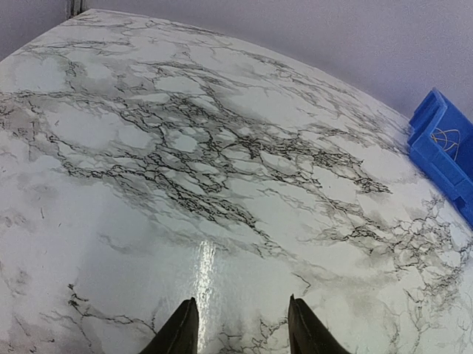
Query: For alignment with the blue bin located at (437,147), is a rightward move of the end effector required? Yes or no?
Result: Yes
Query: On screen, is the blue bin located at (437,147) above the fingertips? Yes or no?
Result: Yes
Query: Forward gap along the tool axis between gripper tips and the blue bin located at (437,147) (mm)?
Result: Approximately 248 mm
